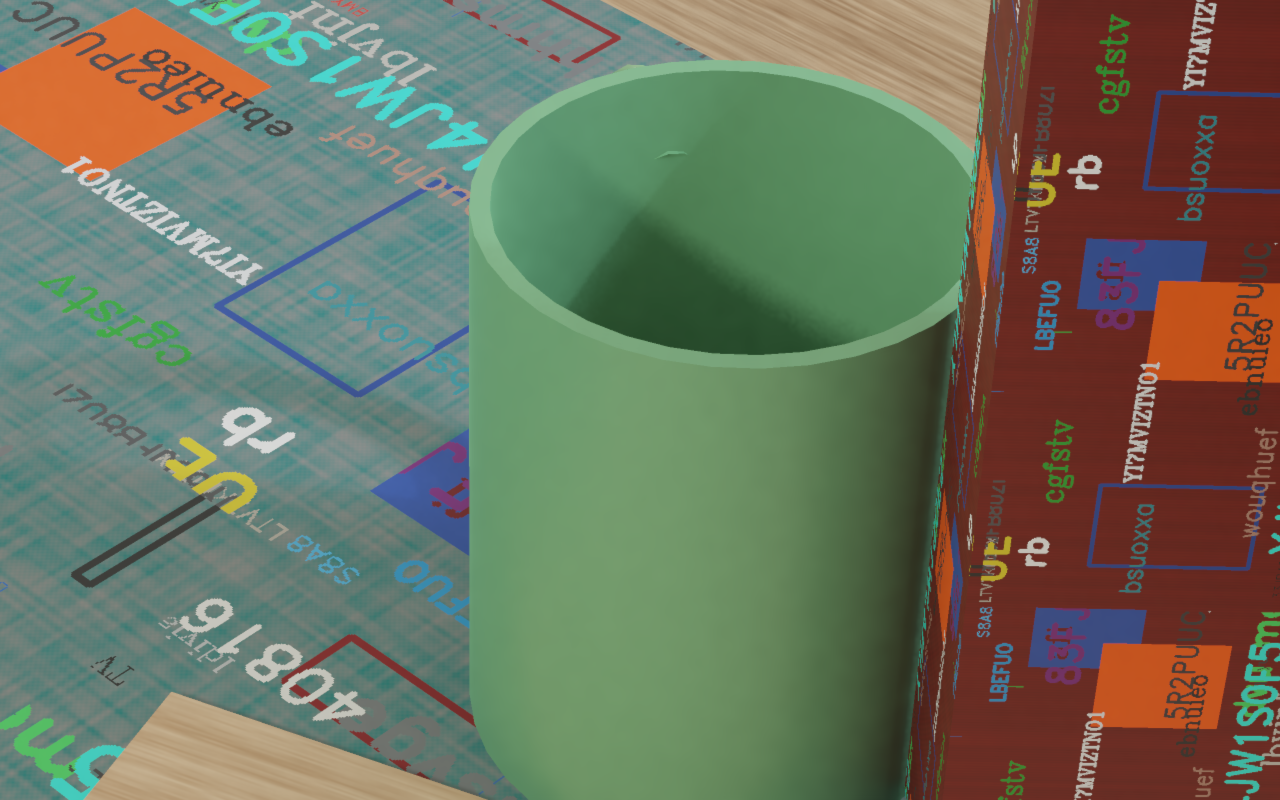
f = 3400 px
Operator: If I'm looking through this camera, how far away is point <488, 77>? Report lengths in centimeters. Just the number.
Robot: 69.3
Operator: From where this photo was taken, how far away is the mug at <697, 486>? Report lengths in centimeters. Just the number.
Robot: 47.6
Operator: When you look at this photo, can you tell me which of the two, point <568, 145> or point <1043, 160>, is positioned farther away from the camera that took it?
Robot: point <568, 145>
Operator: Out of point <971, 588> and point <563, 248>, which is closer in?
Robot: point <971, 588>
